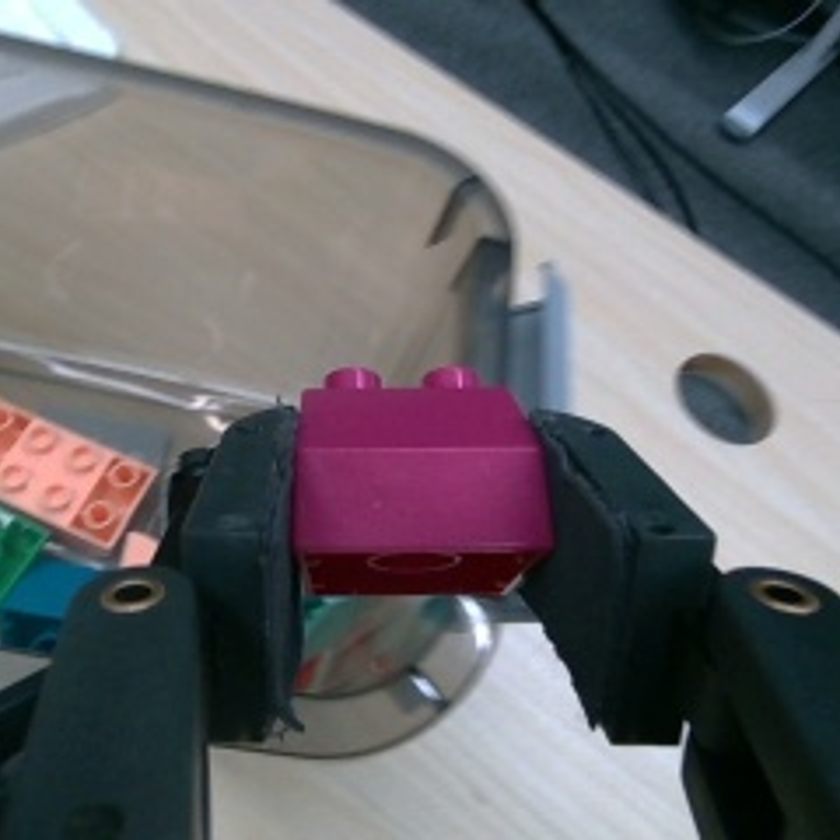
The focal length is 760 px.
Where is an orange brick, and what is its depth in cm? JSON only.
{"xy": [22, 460], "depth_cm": 25.7}
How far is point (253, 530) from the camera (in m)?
0.073
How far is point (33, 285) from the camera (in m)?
0.321
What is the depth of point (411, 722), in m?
0.136
